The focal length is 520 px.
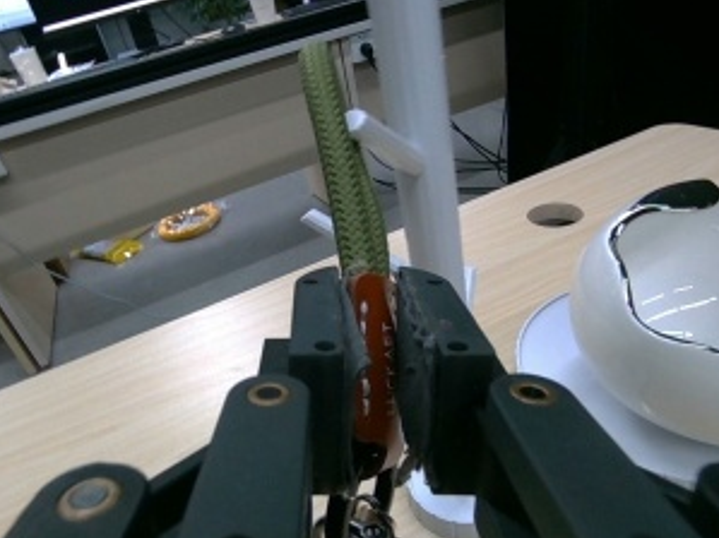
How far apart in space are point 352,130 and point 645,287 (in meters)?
0.25

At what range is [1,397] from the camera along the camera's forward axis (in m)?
0.43

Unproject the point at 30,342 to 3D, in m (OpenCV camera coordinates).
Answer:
(-1.070, 0.238, 1.620)

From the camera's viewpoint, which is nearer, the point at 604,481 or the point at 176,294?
the point at 604,481

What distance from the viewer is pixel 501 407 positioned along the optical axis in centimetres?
6.9

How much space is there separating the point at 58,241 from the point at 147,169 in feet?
1.16

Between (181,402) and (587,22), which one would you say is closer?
(181,402)

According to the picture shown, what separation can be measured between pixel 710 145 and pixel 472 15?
56.43 inches

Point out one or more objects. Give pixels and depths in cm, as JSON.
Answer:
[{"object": "strap", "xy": [335, 154], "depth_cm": 12.0}]

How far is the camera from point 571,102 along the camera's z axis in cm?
144.9

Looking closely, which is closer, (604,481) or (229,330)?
(604,481)

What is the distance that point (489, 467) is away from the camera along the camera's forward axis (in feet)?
0.24

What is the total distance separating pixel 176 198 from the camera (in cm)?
165.1

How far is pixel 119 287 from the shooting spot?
206.0 cm

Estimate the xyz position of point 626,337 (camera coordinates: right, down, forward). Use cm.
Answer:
(11.8, 3.1, 23.9)

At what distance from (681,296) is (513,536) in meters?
0.29

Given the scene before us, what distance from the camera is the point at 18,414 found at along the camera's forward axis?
0.41 meters

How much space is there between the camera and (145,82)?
1.43m
